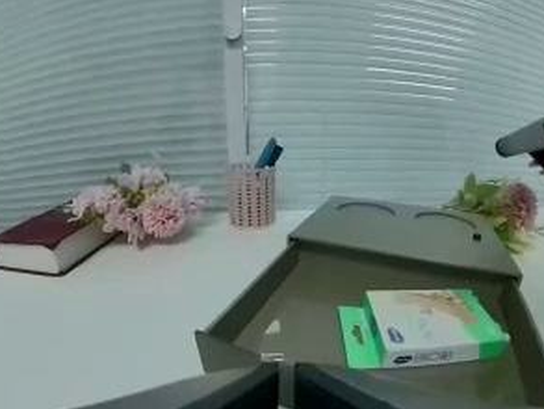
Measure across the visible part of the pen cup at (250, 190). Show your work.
True size ≈ 9.0 cm
Edge pixels: (250, 168), (250, 225)
Size in the image = 225 - 168 = 57 px
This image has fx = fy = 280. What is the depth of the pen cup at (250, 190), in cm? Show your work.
Distance = focal length · true size / size in the image = 280 · 9.0 / 57 = 44.2 cm
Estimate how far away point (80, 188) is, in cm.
49.1
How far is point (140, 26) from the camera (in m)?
0.402
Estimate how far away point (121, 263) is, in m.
0.322
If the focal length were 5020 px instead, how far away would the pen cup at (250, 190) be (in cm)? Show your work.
Distance = focal length · true size / size in the image = 5020 · 9.0 / 57 = 792.6 cm
